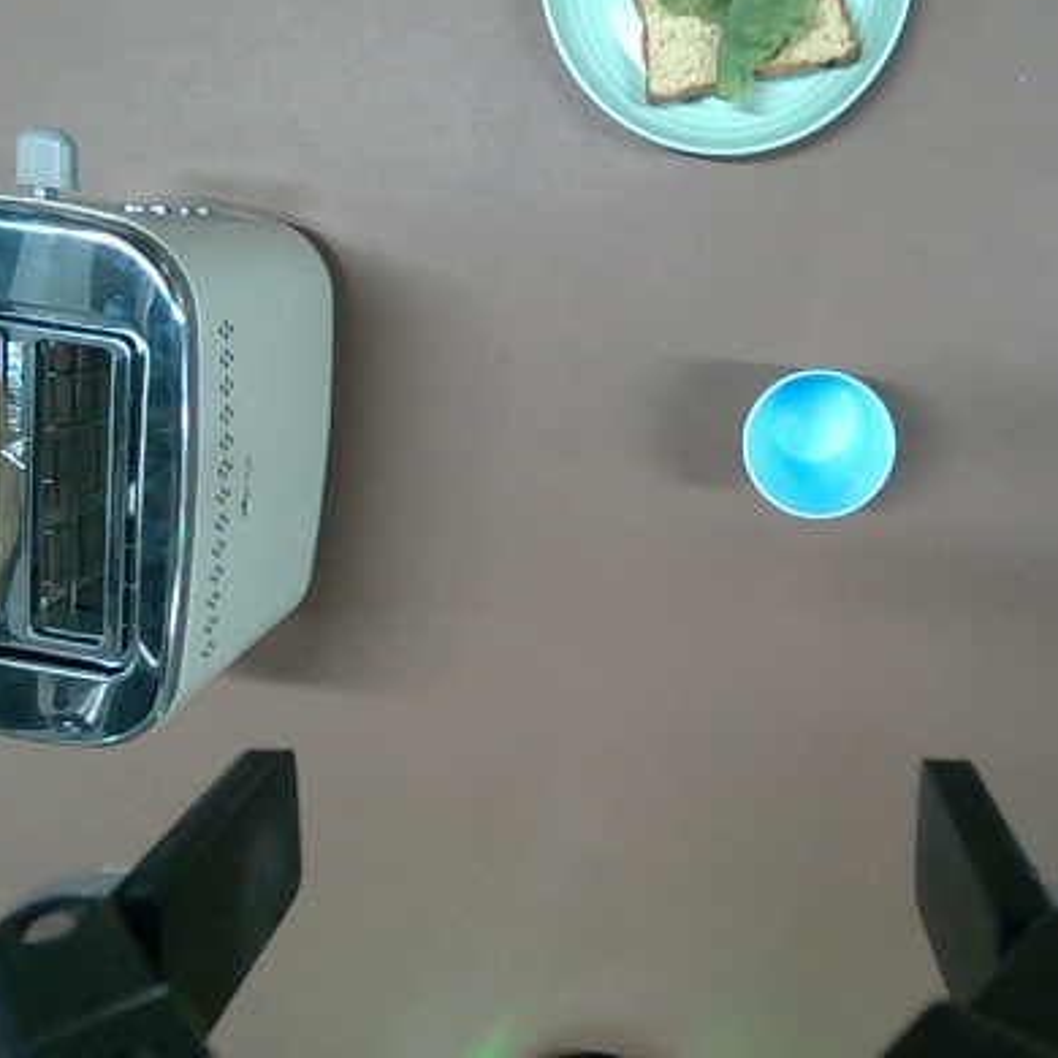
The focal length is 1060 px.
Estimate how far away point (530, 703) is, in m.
0.663
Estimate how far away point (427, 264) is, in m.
0.619
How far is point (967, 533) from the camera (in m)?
0.623
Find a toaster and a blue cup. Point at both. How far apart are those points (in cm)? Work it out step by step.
Toaster: pixel (153, 337), depth ≈ 45.3 cm
Blue cup: pixel (820, 435), depth ≈ 61.3 cm
Offset across the image ≈ 31.4 cm
Depth offset = 61.3 - 45.3 = 16.0 cm
Distance = √(offset across the image² + depth offset²) = √(31.4² + 16.0²) = 35.2 cm
